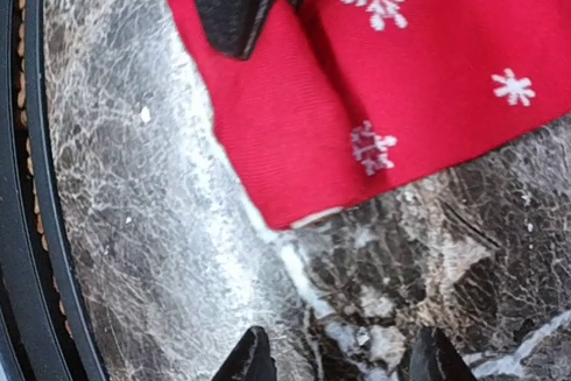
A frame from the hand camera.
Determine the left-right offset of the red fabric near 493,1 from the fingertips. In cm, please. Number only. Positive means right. 4.3
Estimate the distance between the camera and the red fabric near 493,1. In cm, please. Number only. 10.0
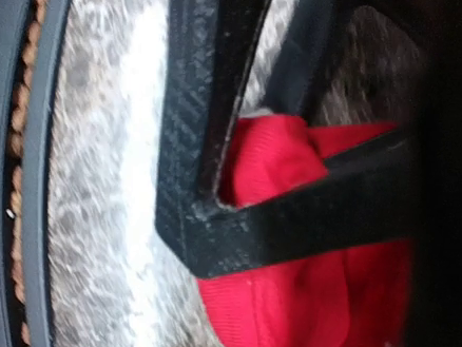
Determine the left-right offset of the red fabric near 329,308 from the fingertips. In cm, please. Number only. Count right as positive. 1.3
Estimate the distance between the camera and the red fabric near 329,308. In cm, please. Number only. 7.5
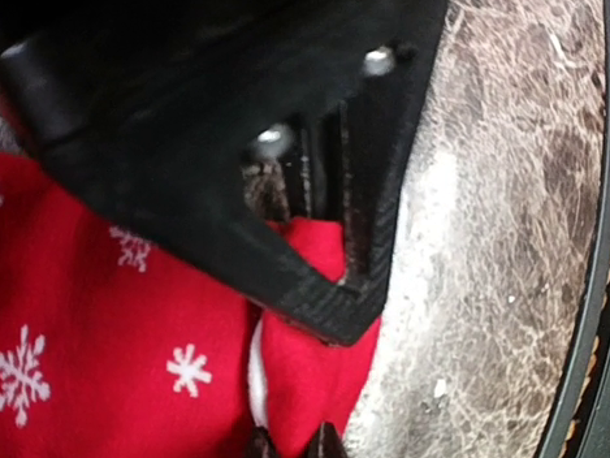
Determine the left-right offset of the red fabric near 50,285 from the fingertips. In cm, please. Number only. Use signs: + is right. -6.0
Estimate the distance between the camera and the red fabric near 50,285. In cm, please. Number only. 10.0
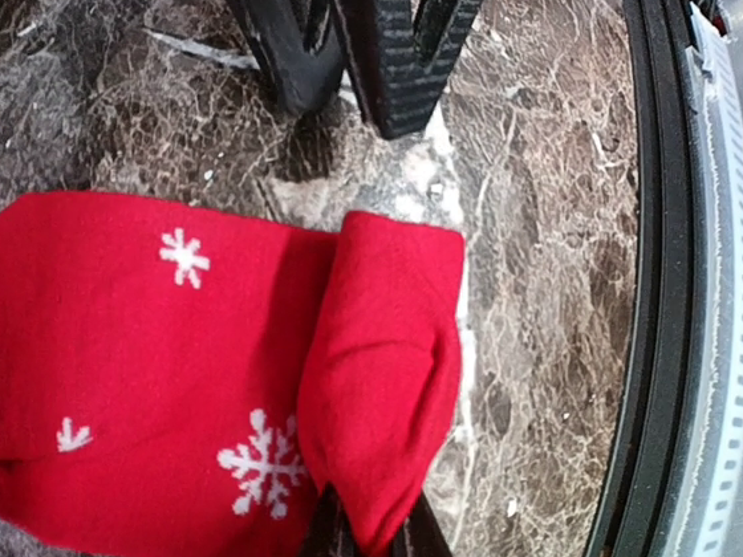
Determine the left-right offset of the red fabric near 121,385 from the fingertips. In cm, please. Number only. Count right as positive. -4.9
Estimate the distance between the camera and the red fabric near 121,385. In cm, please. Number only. 7.8
